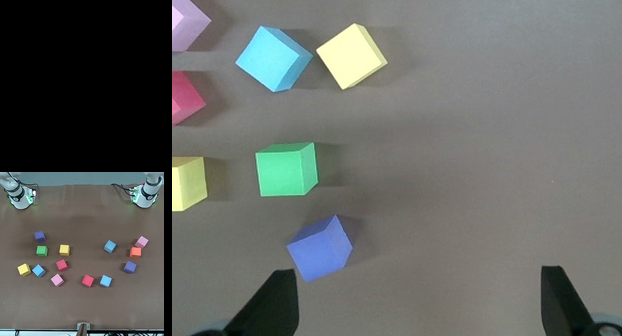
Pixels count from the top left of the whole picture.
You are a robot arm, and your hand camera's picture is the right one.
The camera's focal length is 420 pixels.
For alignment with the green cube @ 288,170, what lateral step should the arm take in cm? Left: 19.7 centimeters
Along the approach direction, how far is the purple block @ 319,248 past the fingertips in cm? 38.7 centimeters
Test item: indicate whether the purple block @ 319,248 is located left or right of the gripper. Left
